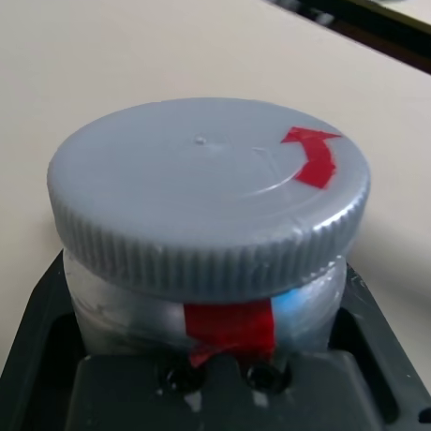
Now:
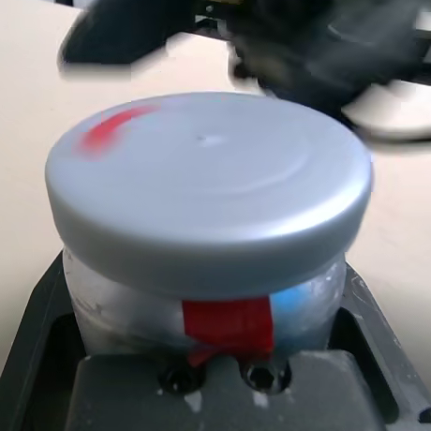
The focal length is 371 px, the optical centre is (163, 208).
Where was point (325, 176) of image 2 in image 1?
moved
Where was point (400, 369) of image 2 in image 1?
on the gripper
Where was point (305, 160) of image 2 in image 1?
moved
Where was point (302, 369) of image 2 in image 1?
on the gripper
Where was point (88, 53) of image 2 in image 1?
moved
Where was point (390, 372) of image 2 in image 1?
on the gripper
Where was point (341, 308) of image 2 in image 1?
on the gripper
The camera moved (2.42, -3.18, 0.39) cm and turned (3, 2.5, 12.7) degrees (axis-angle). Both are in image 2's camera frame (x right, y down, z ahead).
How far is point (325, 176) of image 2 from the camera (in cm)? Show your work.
Match in image 1: it moved, so can't triangulate
Depth by eye ≈ 6.3 cm
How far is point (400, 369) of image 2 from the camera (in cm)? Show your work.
Match in image 1: it moves with the camera, so can't triangulate
Depth by eye ≈ 6.4 cm
